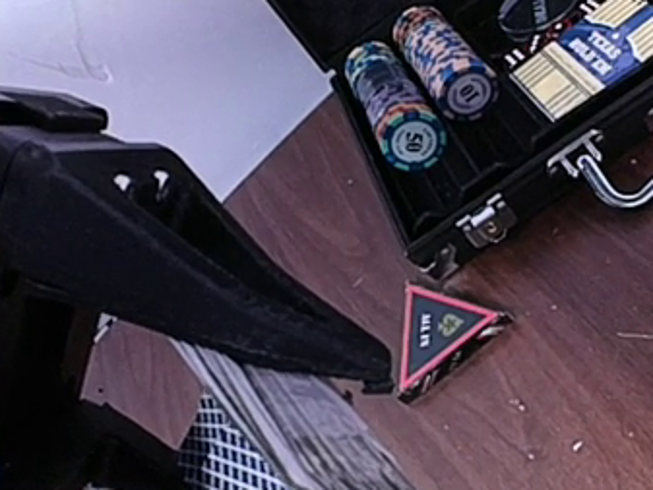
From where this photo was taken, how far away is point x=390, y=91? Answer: 40.5 centimeters.
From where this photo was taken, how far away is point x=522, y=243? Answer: 33.2 centimeters.
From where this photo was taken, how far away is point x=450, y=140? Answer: 38.6 centimeters.
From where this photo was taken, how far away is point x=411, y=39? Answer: 42.3 centimeters.
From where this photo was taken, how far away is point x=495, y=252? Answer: 34.1 centimeters.
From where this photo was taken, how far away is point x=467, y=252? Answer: 34.0 centimeters.
